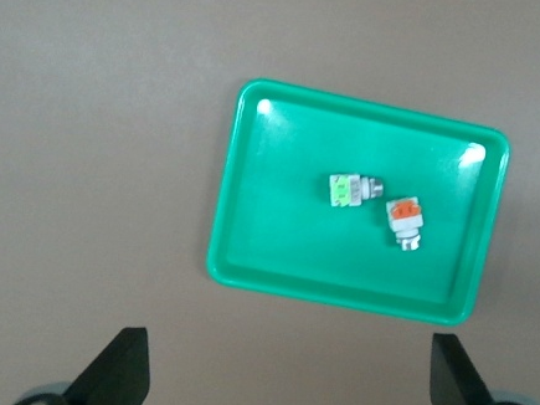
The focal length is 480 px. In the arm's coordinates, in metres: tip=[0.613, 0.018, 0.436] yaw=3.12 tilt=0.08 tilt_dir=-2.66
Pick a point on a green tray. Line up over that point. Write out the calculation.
Green tray: at (253, 236)
Where the gripper would land: (289, 211)
Gap right in the picture ≈ -0.045 m
Gap up in the picture ≈ -0.031 m
Picture right, in the arm's axes = (cos(yaw), sin(yaw)) = (cos(3.12), sin(3.12)) = (-1.000, 0.022)
Picture up, in the arm's axes = (-sin(yaw), cos(yaw)) = (-0.022, -1.000)
Move = gap right · picture right + gap up · picture up = -0.045 · (-1.000, 0.022) + (-0.031) · (-0.022, -1.000) = (0.046, 0.030) m
Goal = tip + move = (0.613, 0.018) + (0.046, 0.030) = (0.659, 0.048) m
Distance to move = √(0.046² + 0.030²) = 0.055 m
Lined up before the move (within 0.02 m)? 0.055 ≥ 0.02, so no
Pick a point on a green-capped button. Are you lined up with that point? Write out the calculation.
Green-capped button: at (349, 190)
Where the gripper would land: (289, 211)
Gap right in the picture ≈ 0.072 m
Gap up in the picture ≈ 0.027 m
Picture right, in the arm's axes = (cos(yaw), sin(yaw)) = (cos(3.12), sin(3.12)) = (-1.000, 0.022)
Picture up, in the arm's axes = (-sin(yaw), cos(yaw)) = (-0.022, -1.000)
Move = gap right · picture right + gap up · picture up = 0.072 · (-1.000, 0.022) + 0.027 · (-0.022, -1.000) = (-0.073, -0.025) m
Goal = tip + move = (0.613, 0.018) + (-0.073, -0.025) = (0.540, -0.007) m
Distance to move = √((-0.073)² + (-0.025)²) = 0.077 m
Lined up (within 0.02 m)? 0.077 ≥ 0.02, so no
